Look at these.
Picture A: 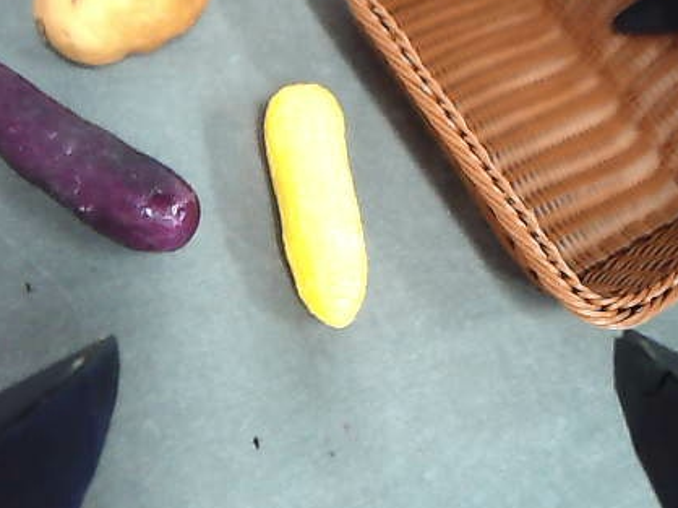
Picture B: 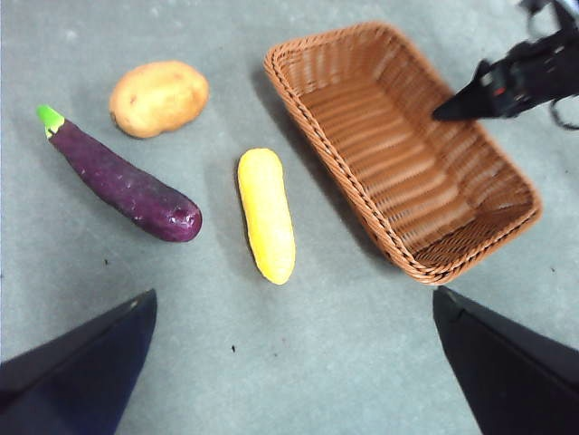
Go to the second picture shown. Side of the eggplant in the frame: left.
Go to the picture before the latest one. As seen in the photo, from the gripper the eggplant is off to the left.
